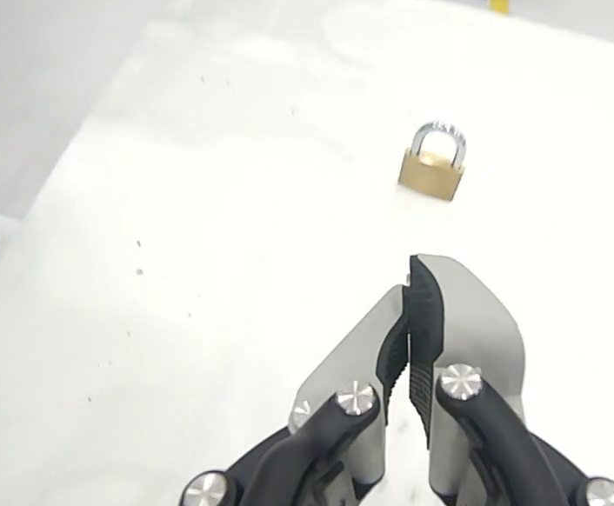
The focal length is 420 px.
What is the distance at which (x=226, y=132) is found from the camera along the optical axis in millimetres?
349

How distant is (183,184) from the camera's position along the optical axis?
31.9 centimetres

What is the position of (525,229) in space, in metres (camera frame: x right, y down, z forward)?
(0.163, -0.020, 0.293)

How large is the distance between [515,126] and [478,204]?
107 millimetres

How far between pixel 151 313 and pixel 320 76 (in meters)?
0.258

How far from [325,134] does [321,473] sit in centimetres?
30.7

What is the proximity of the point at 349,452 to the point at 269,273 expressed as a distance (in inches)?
7.90

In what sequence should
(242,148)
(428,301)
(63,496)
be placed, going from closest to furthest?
(428,301), (63,496), (242,148)

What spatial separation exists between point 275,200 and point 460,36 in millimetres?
296

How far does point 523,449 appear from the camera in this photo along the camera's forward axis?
66 mm

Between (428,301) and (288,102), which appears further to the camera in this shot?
(288,102)

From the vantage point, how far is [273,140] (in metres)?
0.344

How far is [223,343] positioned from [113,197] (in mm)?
138

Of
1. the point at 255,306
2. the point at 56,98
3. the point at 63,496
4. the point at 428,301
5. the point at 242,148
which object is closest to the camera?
the point at 428,301

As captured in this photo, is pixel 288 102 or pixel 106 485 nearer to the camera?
pixel 106 485

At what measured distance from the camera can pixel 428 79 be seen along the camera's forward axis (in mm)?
391

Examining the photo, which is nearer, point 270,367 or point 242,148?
point 270,367

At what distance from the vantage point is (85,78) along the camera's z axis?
1.400 metres

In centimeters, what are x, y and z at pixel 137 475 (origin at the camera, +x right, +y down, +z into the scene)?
(-8.3, 10.9, 21.1)

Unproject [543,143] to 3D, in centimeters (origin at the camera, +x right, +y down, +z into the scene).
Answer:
(20.7, -10.0, 34.4)

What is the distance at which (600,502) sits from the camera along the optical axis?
0.058m

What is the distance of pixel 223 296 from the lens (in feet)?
0.874

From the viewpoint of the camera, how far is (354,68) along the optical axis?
39.9 centimetres
